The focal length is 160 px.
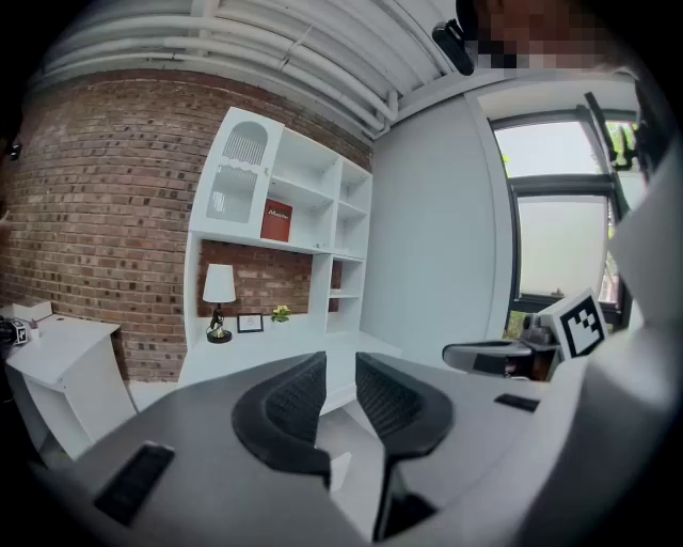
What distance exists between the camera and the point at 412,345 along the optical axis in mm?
1110

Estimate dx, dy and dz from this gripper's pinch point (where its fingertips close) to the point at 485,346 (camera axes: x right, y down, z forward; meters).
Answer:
(0.152, 0.029, 0.025)

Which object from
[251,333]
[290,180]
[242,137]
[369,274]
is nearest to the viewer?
[242,137]

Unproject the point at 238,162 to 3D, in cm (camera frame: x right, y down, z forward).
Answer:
(-47.0, -50.3, 57.7)

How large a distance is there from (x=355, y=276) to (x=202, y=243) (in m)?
1.02

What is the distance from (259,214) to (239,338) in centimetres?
65.5

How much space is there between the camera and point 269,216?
2.805ft

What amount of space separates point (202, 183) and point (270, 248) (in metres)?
0.57

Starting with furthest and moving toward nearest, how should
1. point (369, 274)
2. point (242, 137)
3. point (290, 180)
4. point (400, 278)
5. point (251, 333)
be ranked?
point (369, 274) > point (400, 278) > point (290, 180) > point (251, 333) > point (242, 137)

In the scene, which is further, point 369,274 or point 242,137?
point 369,274

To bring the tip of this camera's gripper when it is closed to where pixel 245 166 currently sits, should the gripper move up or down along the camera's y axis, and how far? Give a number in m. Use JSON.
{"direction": "up", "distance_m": 0.548}

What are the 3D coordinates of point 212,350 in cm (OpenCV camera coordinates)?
(-58.3, 35.4, 57.5)

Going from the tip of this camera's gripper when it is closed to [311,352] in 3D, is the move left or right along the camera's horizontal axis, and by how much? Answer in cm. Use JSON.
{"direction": "left", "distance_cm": 16.1}

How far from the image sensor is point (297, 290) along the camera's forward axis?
1.15 m

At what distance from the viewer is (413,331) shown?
1.12 meters

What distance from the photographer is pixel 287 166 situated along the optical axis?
95.7 centimetres

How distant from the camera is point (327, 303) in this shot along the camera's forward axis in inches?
37.38

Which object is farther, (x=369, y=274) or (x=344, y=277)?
(x=369, y=274)

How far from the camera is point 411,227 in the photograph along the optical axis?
119.2cm

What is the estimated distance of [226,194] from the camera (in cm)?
57.2

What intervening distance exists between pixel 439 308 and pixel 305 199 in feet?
3.74

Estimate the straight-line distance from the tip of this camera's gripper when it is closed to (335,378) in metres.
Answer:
0.58

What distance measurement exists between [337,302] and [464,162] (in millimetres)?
1483

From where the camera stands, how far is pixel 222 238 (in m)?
0.69

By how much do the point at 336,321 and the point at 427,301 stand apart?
2.315 ft

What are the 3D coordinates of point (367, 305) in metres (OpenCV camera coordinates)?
(0.245, 0.300, 1.480)

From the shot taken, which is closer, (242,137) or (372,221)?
(242,137)
